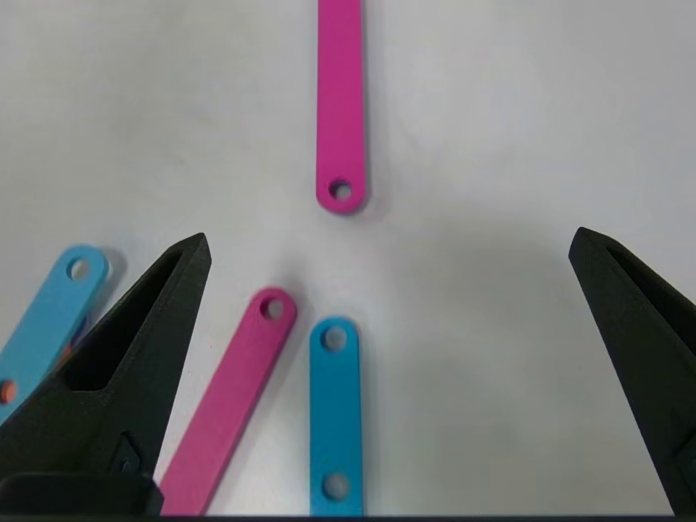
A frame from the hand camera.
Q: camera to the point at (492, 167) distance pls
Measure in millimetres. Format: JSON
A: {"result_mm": 206}
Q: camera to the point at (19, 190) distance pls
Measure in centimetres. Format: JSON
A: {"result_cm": 20.9}
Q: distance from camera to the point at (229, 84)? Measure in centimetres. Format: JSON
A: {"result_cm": 22.4}
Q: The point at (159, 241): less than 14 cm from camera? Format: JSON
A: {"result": false}
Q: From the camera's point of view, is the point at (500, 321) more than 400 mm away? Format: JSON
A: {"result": false}
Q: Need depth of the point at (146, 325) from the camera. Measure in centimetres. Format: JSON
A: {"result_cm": 9.2}
